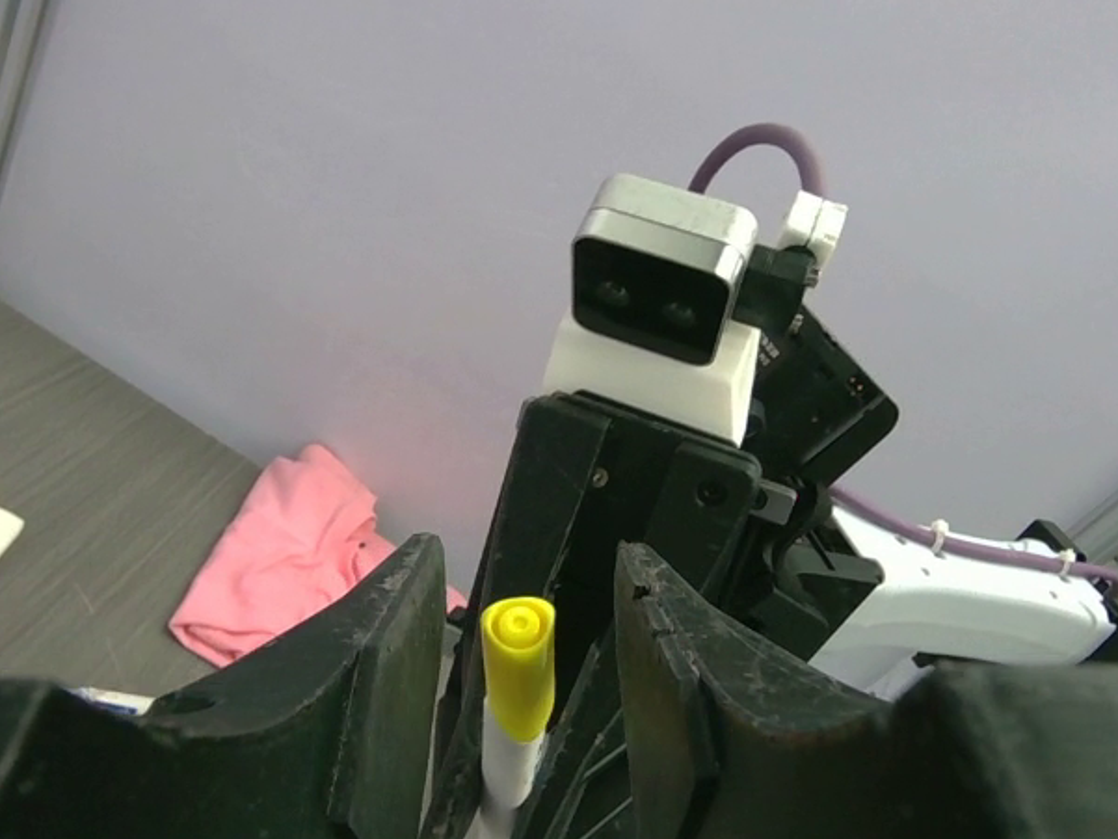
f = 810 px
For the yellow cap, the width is 1.1 centimeters.
